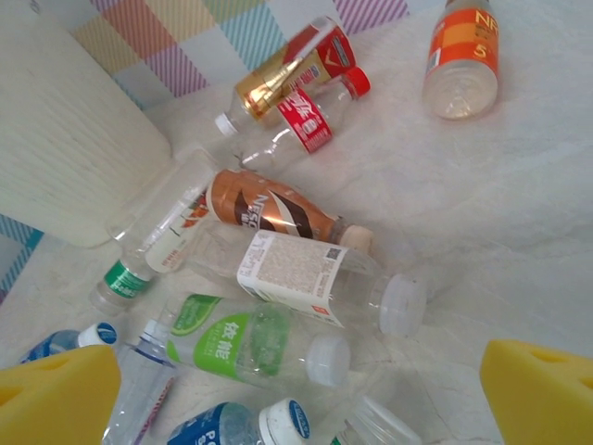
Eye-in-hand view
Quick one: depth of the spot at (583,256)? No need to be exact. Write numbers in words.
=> twenty-three centimetres
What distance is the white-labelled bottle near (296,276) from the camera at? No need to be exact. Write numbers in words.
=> twenty-four centimetres
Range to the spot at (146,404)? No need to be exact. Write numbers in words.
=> thirty-one centimetres
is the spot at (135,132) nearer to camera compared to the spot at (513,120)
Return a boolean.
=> false
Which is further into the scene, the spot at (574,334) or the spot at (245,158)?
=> the spot at (245,158)
